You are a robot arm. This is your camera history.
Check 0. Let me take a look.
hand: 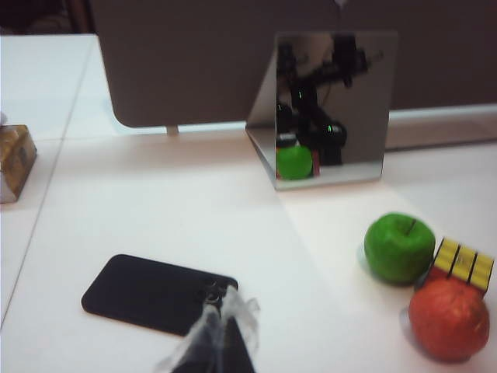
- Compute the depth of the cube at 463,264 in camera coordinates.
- 39.8cm
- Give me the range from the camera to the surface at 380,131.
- 59.3cm
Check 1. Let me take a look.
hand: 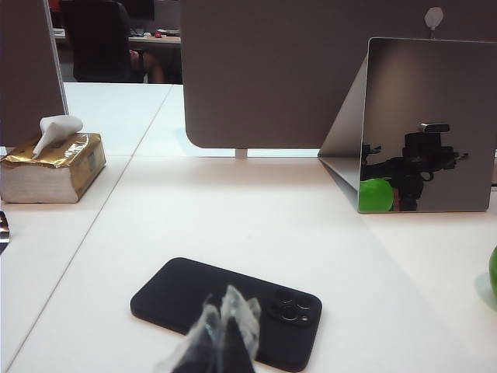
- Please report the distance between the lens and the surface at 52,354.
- 27.4cm
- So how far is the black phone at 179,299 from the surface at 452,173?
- 40.9cm
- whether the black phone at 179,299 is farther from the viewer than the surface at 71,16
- No
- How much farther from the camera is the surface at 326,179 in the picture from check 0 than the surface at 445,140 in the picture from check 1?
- 10.6cm
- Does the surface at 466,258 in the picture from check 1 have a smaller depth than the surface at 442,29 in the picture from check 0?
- Yes
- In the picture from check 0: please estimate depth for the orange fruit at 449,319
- 33.6cm
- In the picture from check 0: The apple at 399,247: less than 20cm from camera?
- No
